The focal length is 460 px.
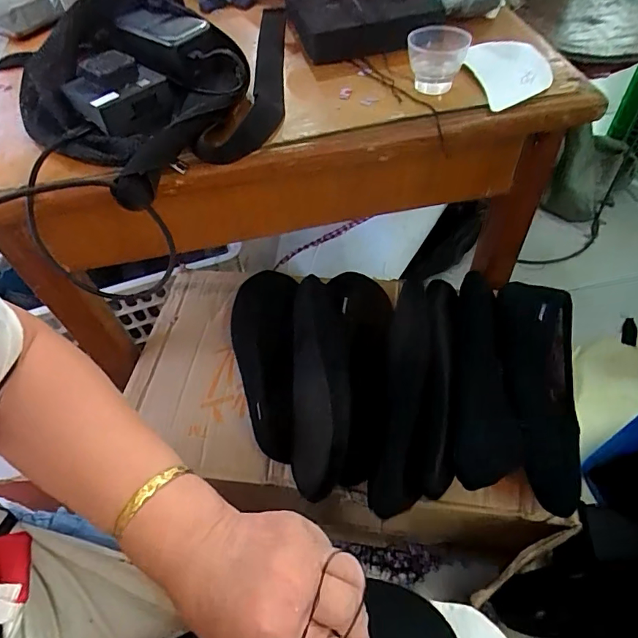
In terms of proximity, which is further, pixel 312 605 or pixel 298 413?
pixel 298 413

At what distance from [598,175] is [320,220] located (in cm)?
96.9

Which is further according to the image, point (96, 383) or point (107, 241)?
point (107, 241)

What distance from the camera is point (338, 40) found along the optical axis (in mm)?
507

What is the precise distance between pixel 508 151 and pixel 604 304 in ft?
2.218

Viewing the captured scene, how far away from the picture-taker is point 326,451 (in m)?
0.452

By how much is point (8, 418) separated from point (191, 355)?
332mm

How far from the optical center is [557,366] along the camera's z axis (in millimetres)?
527

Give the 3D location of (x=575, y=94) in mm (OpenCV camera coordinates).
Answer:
(243, -213, 438)

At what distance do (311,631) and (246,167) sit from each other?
1.155 ft

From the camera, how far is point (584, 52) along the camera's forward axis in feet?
2.676

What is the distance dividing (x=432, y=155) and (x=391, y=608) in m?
0.383

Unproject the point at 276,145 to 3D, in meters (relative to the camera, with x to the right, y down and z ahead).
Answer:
(-0.038, -0.156, 0.416)

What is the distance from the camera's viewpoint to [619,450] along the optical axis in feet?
2.273

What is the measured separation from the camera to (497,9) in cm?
55.3

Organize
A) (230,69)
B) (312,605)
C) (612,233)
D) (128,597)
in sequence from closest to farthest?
(312,605) < (128,597) < (230,69) < (612,233)

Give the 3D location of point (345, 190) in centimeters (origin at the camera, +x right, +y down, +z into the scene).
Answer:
(2.7, -13.1, 47.0)

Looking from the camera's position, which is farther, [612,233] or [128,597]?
[612,233]

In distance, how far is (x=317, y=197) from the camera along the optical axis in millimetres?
466

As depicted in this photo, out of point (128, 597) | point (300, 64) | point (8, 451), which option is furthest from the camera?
point (300, 64)

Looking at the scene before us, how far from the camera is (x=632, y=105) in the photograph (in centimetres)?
107.3

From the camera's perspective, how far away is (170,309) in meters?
0.687

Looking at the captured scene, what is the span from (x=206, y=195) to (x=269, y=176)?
0.209 ft
